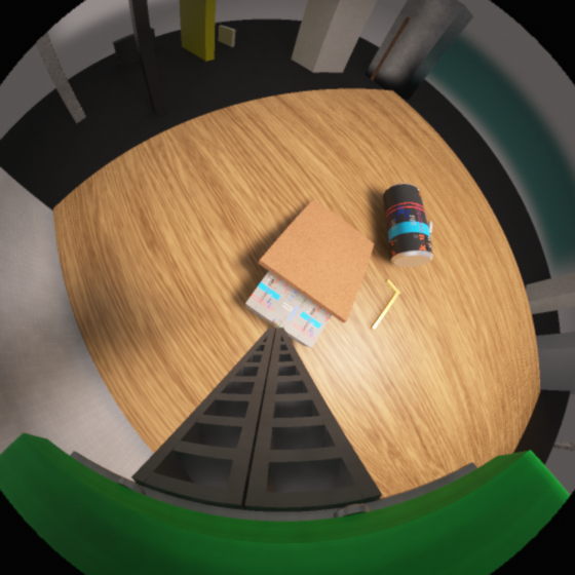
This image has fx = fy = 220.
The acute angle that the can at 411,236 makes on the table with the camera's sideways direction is 87 degrees.
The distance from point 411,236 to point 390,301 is 98 mm.
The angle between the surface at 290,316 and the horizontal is 0 degrees.
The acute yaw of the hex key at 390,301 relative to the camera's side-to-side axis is 46 degrees.
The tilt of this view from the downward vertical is 15 degrees.
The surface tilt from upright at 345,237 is 72 degrees.
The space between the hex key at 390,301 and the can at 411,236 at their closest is 25 mm.
